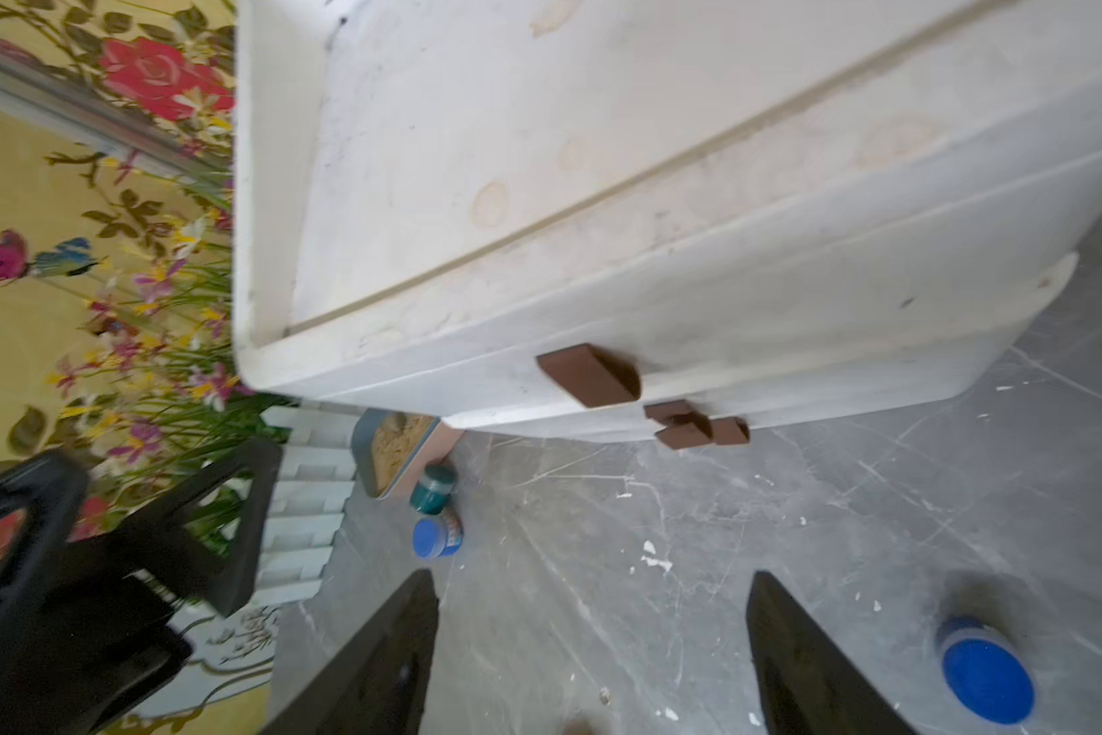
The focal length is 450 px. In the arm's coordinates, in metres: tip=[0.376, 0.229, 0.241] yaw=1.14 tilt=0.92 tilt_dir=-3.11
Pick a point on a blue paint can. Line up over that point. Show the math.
Blue paint can: pixel (439, 531)
Spot straight below the gripper: (771, 535)
Error right in the picture ≈ -0.275 m
Error up in the picture ≈ -0.007 m
Picture right, in the arm's axes = (cos(yaw), sin(yaw)) = (cos(1.14), sin(1.14)) = (0.418, 0.909)
Picture up, in the arm's axes = (-sin(yaw), cos(yaw)) = (-0.909, 0.418)
Move = error right * picture right + error up * picture up = -0.275 * (0.418, 0.909) + (-0.007) * (-0.909, 0.418) = (-0.109, -0.253) m
Goal = tip + move = (0.376, 0.229) + (-0.109, -0.253) = (0.267, -0.024) m
Distance to move = sqrt((-0.109)^2 + (-0.253)^2) = 0.275 m
Already lined up (within 0.02 m)? 0.275 >= 0.02, so no
